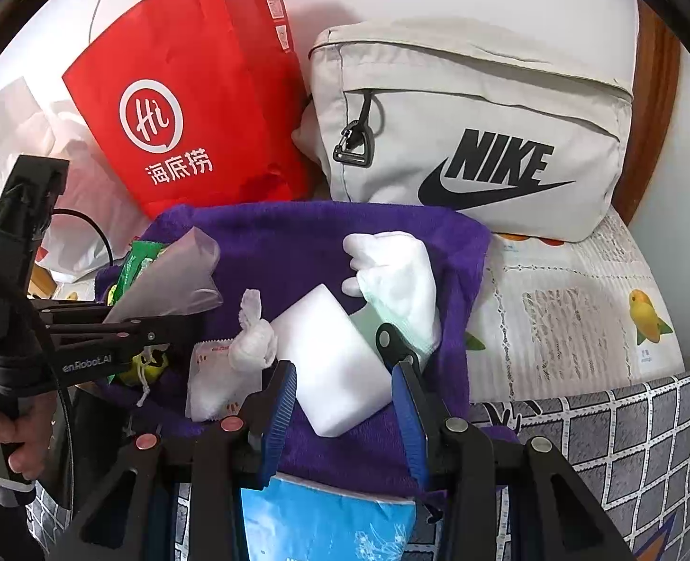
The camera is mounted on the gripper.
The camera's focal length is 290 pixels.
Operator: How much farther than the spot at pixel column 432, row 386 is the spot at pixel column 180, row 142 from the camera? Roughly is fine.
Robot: Roughly 0.07 metres
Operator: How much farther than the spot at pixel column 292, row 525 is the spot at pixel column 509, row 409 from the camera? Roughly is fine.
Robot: Roughly 0.06 metres
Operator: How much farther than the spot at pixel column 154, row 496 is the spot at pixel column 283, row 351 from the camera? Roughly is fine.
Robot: Roughly 0.12 metres
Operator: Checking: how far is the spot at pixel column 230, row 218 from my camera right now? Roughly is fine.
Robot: Roughly 0.28 metres
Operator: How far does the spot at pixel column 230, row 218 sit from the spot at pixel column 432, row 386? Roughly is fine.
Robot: Roughly 0.24 metres
